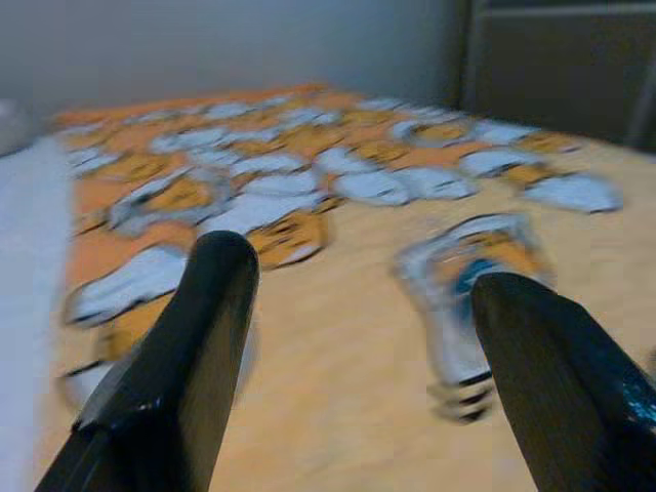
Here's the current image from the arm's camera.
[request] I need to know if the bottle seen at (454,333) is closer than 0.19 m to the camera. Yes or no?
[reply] No
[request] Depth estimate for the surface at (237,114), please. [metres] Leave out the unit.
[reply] 1.028
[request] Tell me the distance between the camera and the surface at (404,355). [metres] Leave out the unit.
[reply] 0.323
